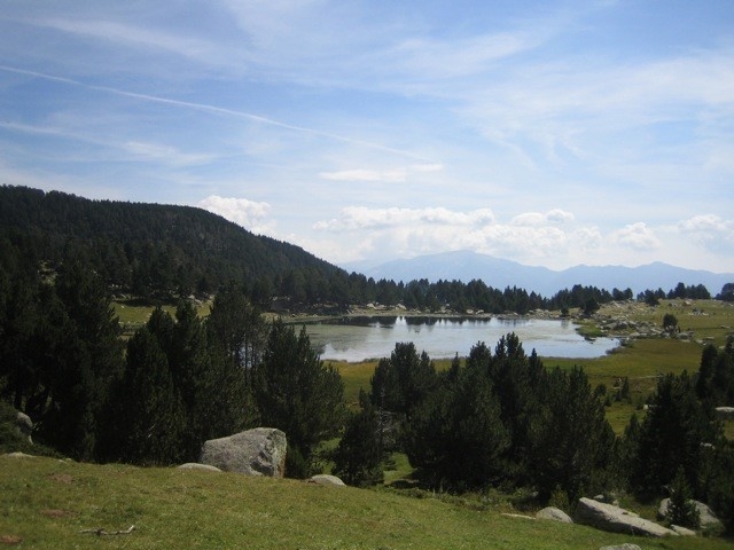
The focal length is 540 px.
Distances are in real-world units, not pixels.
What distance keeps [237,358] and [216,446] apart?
42.3 metres

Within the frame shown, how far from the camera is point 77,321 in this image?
49531 millimetres

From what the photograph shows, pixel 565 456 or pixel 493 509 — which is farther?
pixel 565 456

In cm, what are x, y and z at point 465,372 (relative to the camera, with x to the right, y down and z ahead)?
(954, 954, 5209)

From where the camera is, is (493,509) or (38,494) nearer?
(38,494)

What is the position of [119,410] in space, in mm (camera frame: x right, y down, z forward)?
(-15515, 8531, 33625)

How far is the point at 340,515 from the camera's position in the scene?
22.9 meters

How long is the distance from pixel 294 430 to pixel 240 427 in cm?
598

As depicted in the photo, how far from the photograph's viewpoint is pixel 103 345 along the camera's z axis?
48.4 meters

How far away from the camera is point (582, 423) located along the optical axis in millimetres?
37812

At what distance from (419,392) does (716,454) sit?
33.7 m

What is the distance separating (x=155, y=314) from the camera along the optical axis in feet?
147

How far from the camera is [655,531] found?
86.8 ft

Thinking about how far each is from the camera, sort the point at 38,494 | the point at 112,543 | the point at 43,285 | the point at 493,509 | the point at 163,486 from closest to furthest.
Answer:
the point at 112,543
the point at 38,494
the point at 163,486
the point at 493,509
the point at 43,285

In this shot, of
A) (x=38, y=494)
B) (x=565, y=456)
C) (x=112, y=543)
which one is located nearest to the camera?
(x=112, y=543)

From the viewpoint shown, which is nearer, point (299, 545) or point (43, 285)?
point (299, 545)

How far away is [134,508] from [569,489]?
29.5 m

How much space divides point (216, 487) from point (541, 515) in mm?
17744

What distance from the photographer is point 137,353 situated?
35.5 metres

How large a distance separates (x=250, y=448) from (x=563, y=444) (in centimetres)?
2181

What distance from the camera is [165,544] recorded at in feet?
53.1

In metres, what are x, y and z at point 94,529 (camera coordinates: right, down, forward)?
(-8.45, 7.92, 16.62)

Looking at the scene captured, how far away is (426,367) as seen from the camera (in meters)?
66.6
